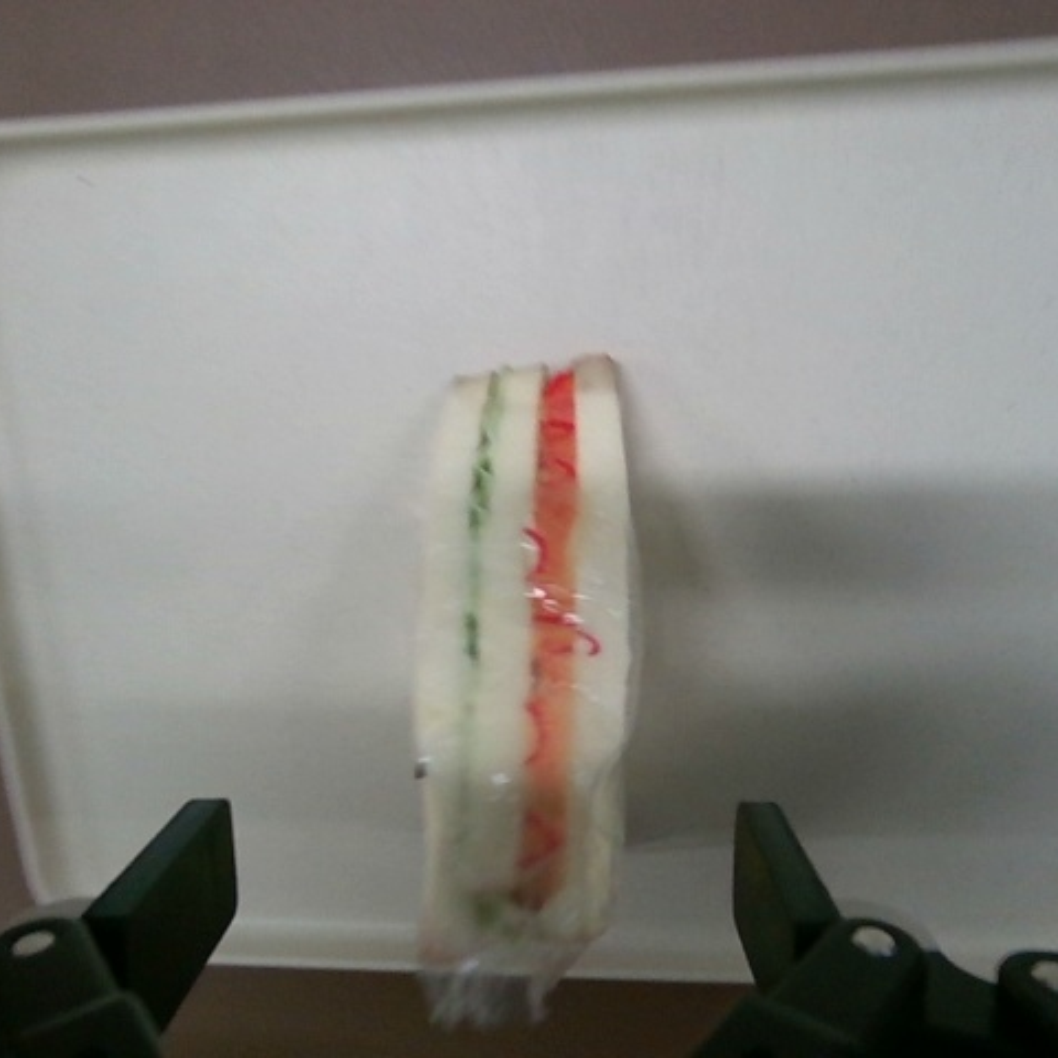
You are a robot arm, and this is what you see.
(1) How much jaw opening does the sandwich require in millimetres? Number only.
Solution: 49
